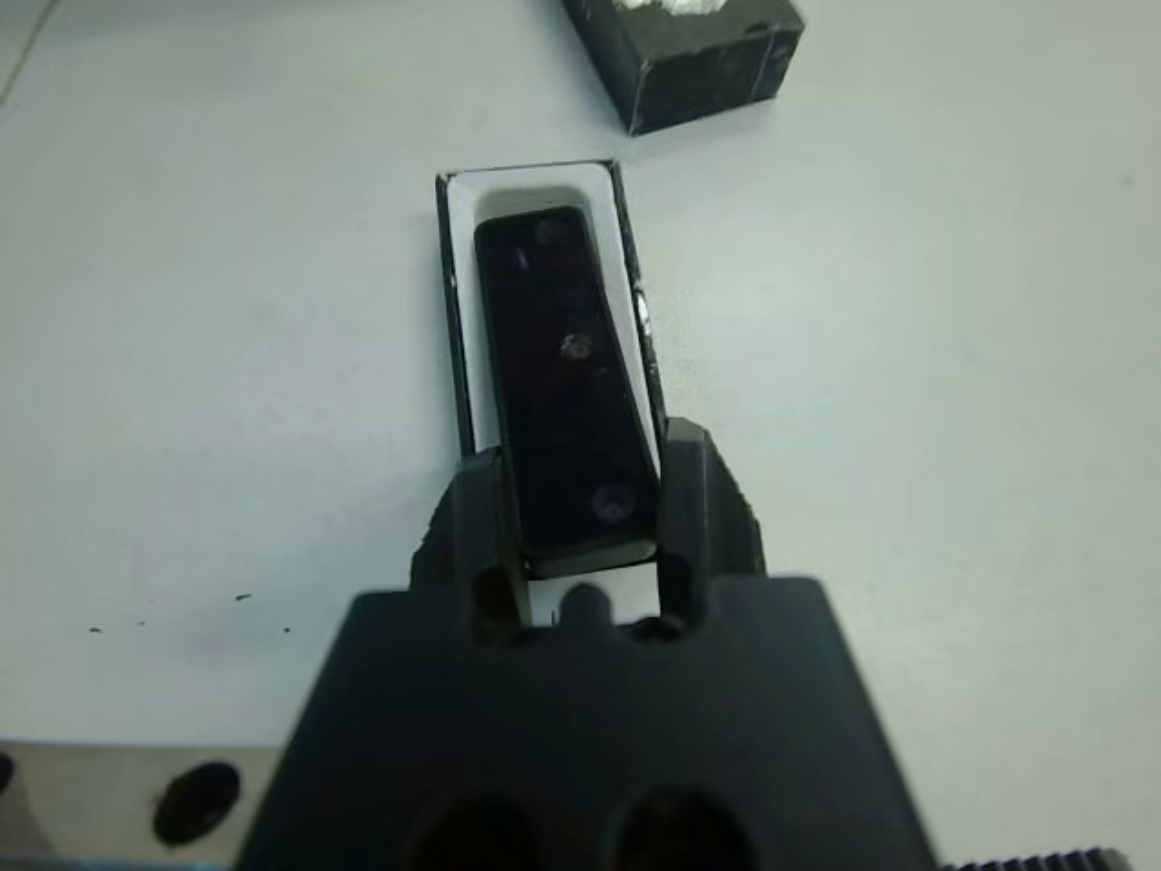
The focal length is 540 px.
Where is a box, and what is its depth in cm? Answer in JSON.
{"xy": [679, 62], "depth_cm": 15.5}
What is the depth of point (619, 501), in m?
0.113
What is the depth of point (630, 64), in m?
0.158
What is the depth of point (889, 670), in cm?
14.1
